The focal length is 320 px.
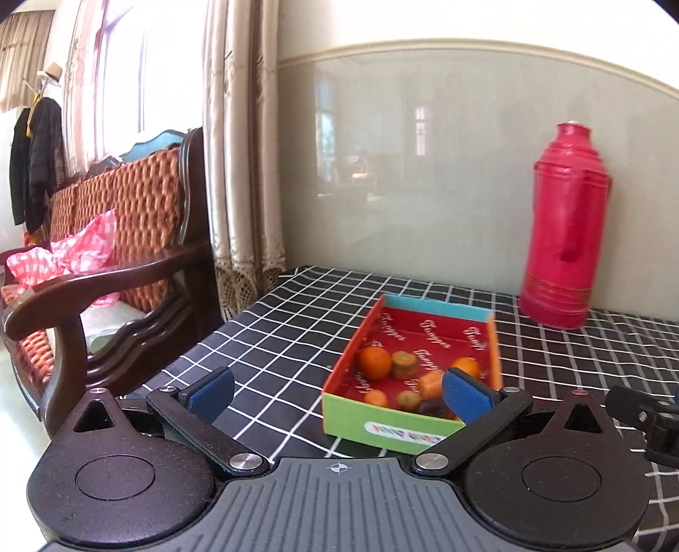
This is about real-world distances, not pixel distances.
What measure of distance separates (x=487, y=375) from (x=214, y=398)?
321 mm

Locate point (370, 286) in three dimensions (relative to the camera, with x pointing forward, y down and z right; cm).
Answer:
(64.0, -1.3, 6.4)

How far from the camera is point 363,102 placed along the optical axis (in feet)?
1.99

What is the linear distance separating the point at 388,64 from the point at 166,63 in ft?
3.20

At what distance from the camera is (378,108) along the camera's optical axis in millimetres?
601

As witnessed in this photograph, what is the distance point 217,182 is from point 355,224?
1.083 feet

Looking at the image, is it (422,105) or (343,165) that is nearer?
(422,105)

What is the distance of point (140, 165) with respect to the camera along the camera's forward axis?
80.2 cm

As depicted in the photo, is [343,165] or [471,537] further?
[343,165]

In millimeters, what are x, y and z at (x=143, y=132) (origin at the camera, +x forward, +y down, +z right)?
(1043, -689, -836)

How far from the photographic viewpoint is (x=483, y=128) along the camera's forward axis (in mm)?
525

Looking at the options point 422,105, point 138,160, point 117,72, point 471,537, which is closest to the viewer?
point 471,537

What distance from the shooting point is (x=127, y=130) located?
1087 millimetres

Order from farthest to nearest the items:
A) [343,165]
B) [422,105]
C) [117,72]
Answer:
[117,72] > [343,165] > [422,105]

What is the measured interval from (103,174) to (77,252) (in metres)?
0.35

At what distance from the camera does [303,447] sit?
275 mm

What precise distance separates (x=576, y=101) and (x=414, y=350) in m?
0.59

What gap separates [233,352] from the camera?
0.43 meters

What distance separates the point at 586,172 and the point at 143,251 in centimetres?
105.5

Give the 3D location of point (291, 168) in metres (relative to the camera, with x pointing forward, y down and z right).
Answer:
(0.737, -0.307, -0.117)

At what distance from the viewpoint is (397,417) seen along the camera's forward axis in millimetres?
246

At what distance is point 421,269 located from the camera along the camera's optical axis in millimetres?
685

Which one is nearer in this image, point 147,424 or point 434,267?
point 147,424
